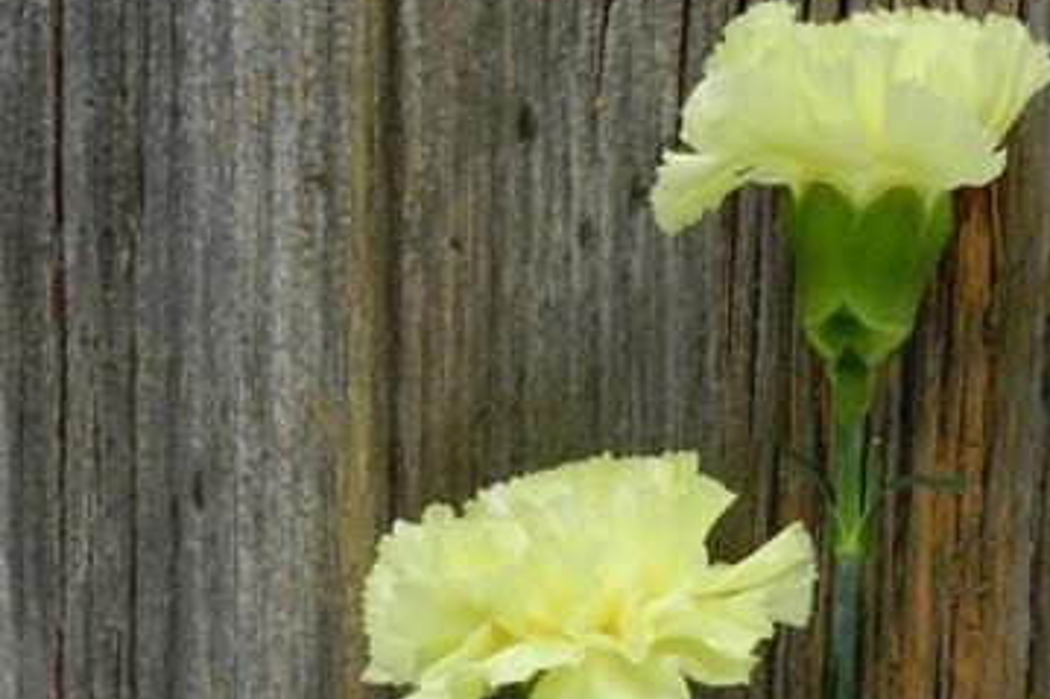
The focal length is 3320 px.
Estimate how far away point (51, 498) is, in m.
0.54
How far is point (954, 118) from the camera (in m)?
0.48
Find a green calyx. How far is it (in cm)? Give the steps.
Pixel: (861, 279)
Opposite edges: (840, 419), (881, 194)
Span in pixels = √((881 - 840)² + (419 - 194)²) = 229 px
Actual span ≈ 3.4 cm
Depth = focal length · actual span / span in pixels = 3320 · 3.4 / 229 = 49.3 cm
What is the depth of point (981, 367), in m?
0.53
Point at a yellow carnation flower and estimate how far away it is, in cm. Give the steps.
Pixel: (571, 603)
Opposite edges: (372, 639), (811, 557)
Span in pixels = √((811 - 372)² + (639 - 557)²) = 447 px
Actual span ≈ 6.4 cm
Depth = focal length · actual span / span in pixels = 3320 · 6.4 / 447 = 47.5 cm
